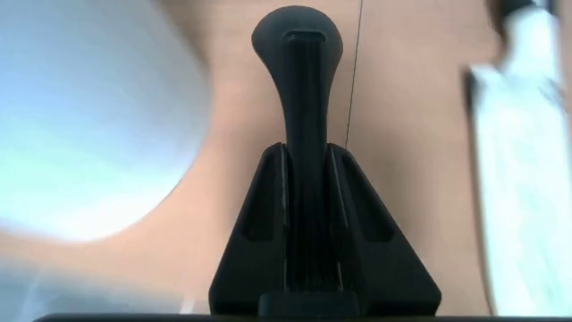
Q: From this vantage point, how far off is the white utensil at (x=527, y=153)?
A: 18.4 cm
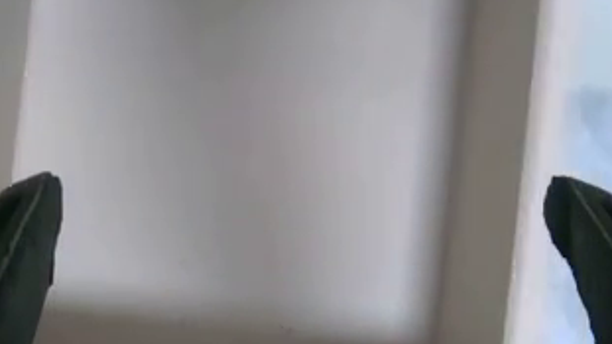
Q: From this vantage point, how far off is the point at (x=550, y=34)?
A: 36.9 cm
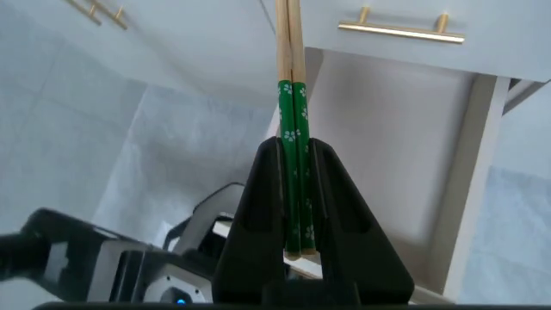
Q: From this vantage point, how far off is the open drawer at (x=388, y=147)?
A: 61.0 cm
